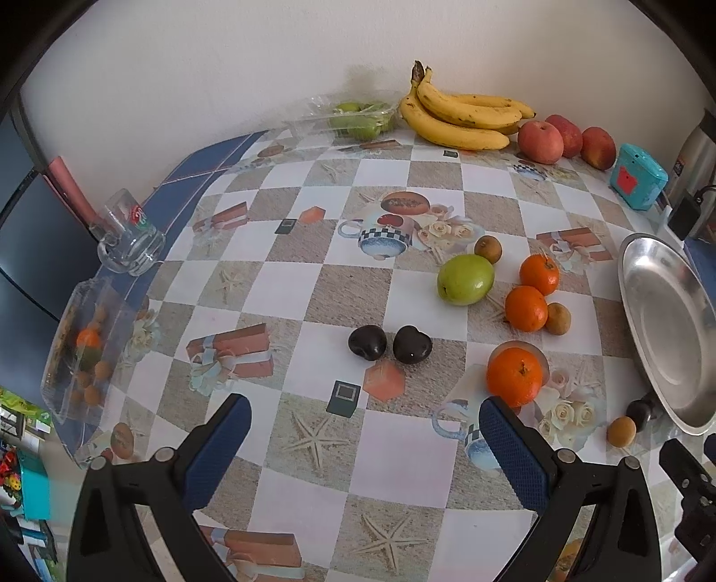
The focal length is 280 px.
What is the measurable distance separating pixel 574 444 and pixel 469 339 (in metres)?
0.123

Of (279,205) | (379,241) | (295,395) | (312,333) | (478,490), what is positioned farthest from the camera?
(279,205)

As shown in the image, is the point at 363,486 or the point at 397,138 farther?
the point at 397,138

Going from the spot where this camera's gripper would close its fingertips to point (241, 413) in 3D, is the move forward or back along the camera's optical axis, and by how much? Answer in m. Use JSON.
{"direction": "back", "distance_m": 0.036}

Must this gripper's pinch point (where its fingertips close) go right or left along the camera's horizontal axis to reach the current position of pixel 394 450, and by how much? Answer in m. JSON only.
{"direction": "right", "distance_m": 0.022}

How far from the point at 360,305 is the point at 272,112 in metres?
0.510

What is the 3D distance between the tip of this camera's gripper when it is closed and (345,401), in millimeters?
66

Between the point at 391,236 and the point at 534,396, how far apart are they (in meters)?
0.191

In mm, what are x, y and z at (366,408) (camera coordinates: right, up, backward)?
(3, -65, -185)

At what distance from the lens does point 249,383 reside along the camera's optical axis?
0.678ft

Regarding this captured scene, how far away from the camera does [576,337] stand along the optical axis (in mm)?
182

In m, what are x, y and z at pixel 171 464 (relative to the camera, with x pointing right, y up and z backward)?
(-0.056, -0.044, -0.057)

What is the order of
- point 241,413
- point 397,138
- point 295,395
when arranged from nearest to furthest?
1. point 241,413
2. point 295,395
3. point 397,138

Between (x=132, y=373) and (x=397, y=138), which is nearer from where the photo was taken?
(x=132, y=373)

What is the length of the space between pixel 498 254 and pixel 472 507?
0.653 feet

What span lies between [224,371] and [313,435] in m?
0.098

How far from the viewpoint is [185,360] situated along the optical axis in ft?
0.740

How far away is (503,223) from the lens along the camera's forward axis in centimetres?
25.0

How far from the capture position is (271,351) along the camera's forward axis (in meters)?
0.218

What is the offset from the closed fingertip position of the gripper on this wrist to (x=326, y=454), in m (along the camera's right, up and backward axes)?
(-0.025, -0.062, -0.043)

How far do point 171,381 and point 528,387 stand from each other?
0.989 feet

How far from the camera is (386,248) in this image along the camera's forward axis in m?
0.254

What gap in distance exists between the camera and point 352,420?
182 mm

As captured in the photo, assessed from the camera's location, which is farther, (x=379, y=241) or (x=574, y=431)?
(x=379, y=241)

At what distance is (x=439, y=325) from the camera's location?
0.209 metres

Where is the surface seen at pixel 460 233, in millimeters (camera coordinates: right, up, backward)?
(96, 81, -251)

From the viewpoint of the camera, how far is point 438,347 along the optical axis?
0.657 ft
